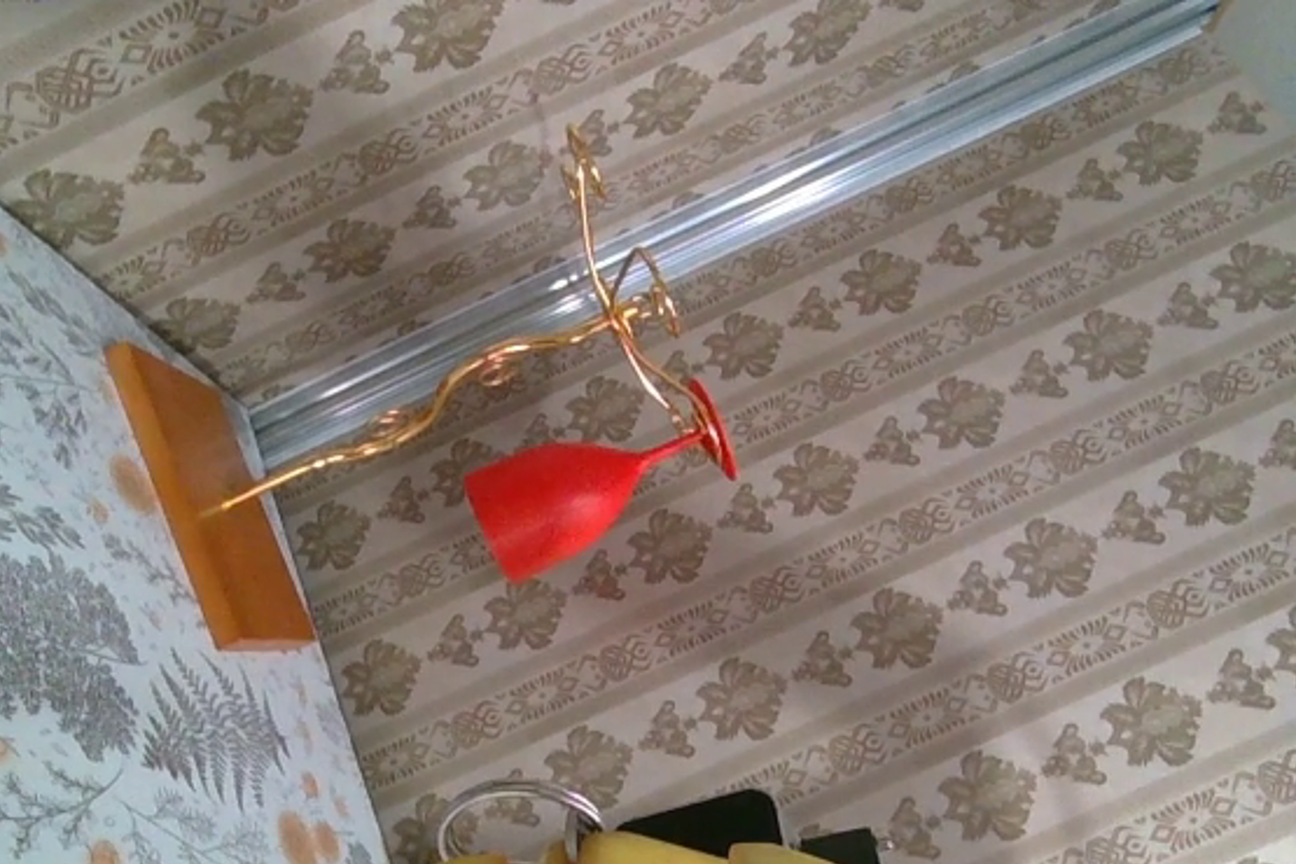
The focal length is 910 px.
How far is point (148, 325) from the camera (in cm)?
69.1
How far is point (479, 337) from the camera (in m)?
0.834
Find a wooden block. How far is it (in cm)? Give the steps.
Position in the image: (239, 573)
Opposite edges: (156, 358), (268, 648)
Size in the image = √((268 - 156)² + (648 - 358)²) = 311 px
Actual size ≈ 21.3 cm
Depth = focal length · actual size / size in the image = 910 · 21.3 / 311 = 62.3 cm
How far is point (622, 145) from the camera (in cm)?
72.1
